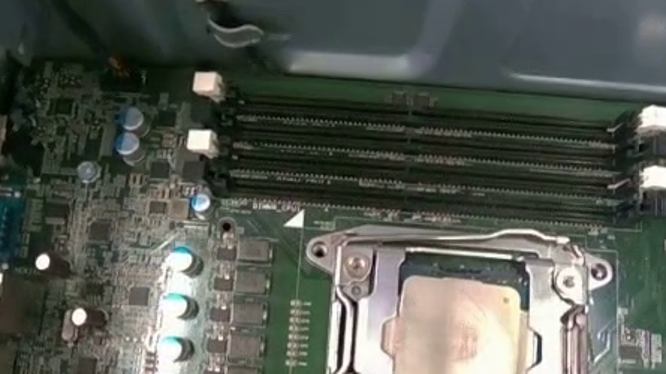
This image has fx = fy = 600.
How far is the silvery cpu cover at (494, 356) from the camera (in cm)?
19.4
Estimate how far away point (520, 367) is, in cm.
18.6
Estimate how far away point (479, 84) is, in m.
0.210
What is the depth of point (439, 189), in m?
0.202
